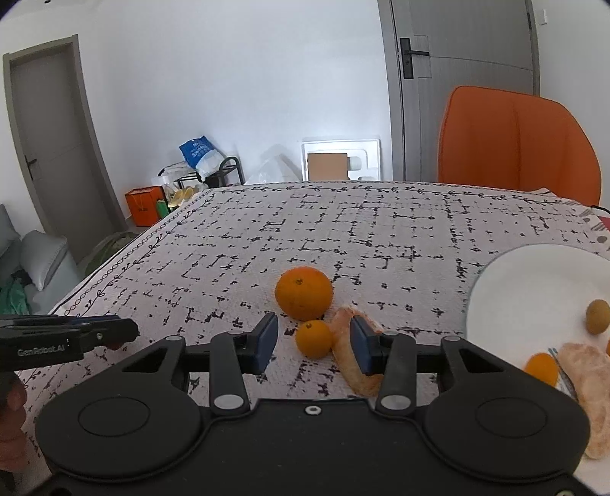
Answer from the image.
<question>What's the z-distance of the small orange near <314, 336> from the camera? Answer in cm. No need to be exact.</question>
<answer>The depth is 18 centimeters.</answer>
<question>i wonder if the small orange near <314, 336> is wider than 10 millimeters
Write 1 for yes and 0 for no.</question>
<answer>1</answer>
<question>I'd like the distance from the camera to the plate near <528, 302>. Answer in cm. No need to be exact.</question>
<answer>About 17 centimeters.</answer>
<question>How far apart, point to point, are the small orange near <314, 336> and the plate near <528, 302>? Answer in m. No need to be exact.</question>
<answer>Straight line: 0.16 meters.</answer>
